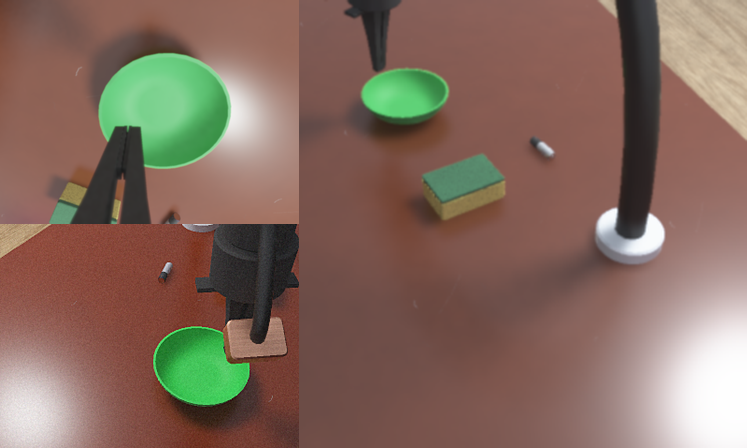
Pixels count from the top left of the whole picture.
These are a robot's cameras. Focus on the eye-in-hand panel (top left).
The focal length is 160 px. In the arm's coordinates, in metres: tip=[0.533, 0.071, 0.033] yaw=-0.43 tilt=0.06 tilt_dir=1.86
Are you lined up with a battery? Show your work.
Battery: at (173, 219)
Going straight down, the gripper lands at: (137, 91)
Offset right in the image ~ 0.067 m
Offset up in the image ~ -0.235 m
Image right, in the arm's axes = (cos(yaw), sin(yaw)) = (cos(-0.43), sin(-0.43)) = (0.909, -0.417)
Image up, in the arm's axes = (-sin(yaw), cos(yaw)) = (0.417, 0.909)
Move = offset right * image right + offset up * image up = 0.067 * (0.909, -0.417) + (-0.235) * (0.417, 0.909) = (-0.037, -0.242) m
Goal = tip + move = (0.533, 0.071) + (-0.037, -0.242) = (0.496, -0.171) m
Distance to move = sqrt((-0.037)**2 + (-0.242)**2) = 0.245 m
Lined up (within 0.02 m)? 0.245 >= 0.02, so no
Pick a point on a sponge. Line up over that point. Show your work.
Sponge: at (72, 203)
Going straight down, the gripper lands at: (137, 91)
Offset right in the image ~ -0.096 m
Offset up in the image ~ -0.176 m
Image right, in the arm's axes = (cos(yaw), sin(yaw)) = (cos(-0.43), sin(-0.43)) = (0.909, -0.417)
Image up, in the arm's axes = (-sin(yaw), cos(yaw)) = (0.417, 0.909)
Move = offset right * image right + offset up * image up = -0.096 * (0.909, -0.417) + (-0.176) * (0.417, 0.909) = (-0.161, -0.120) m
Goal = tip + move = (0.533, 0.071) + (-0.161, -0.120) = (0.372, -0.049) m
Distance to move = sqrt((-0.161)**2 + (-0.120)**2) = 0.201 m
Already lined up (within 0.02 m)? 0.201 >= 0.02, so no
